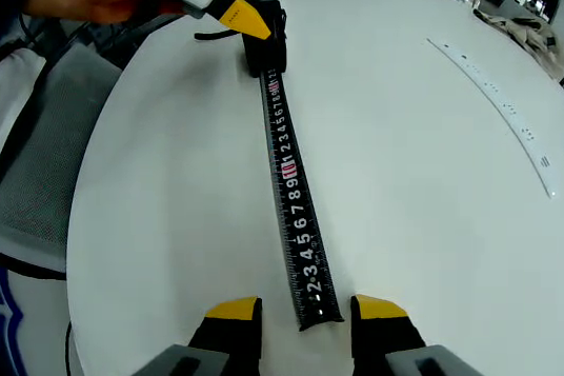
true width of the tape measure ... 1 inch.
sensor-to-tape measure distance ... 5 inches.
